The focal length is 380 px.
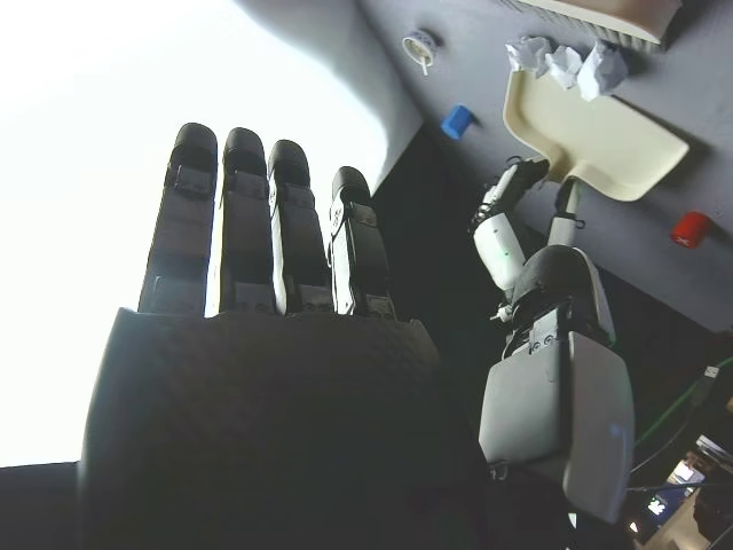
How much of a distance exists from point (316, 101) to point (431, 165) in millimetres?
339

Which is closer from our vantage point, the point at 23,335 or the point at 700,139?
the point at 700,139

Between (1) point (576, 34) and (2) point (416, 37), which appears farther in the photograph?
(2) point (416, 37)

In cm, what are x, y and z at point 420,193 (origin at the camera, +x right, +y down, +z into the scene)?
(9.7, -25.1, 88.0)

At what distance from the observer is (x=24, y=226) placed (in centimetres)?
43.1

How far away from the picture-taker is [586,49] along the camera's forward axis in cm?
32.3

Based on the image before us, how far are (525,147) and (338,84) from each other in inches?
11.97

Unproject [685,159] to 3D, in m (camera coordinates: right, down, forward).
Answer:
(0.305, -0.142, 0.369)

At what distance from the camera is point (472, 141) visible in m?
0.673

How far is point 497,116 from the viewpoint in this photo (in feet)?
1.753

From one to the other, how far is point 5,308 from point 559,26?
0.679 meters

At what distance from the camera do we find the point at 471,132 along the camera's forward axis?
64.2 centimetres

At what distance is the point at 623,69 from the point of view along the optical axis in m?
0.305

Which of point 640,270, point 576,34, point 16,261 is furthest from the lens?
point 640,270

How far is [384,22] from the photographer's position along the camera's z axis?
0.512 meters

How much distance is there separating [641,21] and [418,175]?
2.129ft

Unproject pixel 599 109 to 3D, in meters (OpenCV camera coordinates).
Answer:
(0.226, -0.197, 0.382)

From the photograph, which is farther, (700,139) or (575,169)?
(575,169)

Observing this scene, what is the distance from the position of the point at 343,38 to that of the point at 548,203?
441 mm

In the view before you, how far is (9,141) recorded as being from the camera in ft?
1.273

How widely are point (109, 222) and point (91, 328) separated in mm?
162

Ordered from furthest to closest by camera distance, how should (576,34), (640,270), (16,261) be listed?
1. (640,270)
2. (16,261)
3. (576,34)

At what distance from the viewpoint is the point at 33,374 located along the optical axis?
51.7 cm
